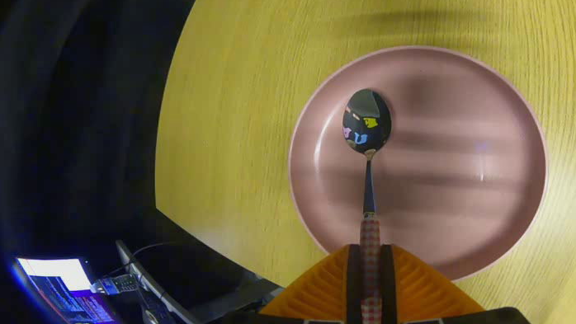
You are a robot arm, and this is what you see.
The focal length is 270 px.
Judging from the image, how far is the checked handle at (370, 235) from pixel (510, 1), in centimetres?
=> 25.7 cm
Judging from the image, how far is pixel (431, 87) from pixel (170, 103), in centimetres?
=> 44.2 cm
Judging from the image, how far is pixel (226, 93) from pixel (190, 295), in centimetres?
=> 100.1 cm
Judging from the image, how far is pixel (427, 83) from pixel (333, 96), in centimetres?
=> 8.4 cm
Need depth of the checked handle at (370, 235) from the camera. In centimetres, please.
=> The camera is 13.9 cm from the checked handle at (370, 235).
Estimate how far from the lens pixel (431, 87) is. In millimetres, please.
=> Looks like 189 mm.
